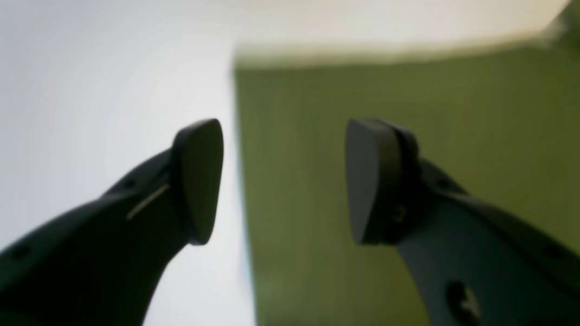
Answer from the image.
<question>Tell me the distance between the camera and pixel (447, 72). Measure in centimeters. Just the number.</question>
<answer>32</answer>
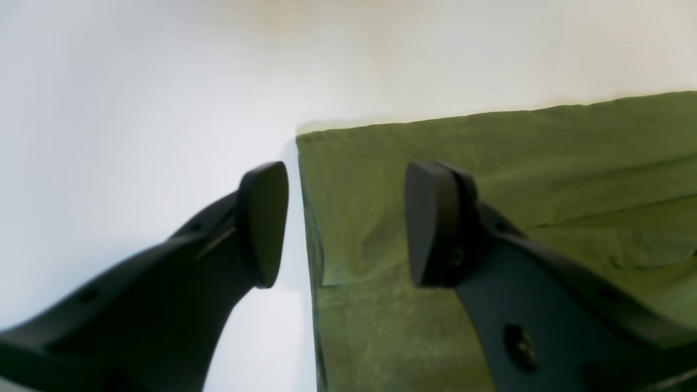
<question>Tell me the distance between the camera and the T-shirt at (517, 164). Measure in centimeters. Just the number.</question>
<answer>22</answer>
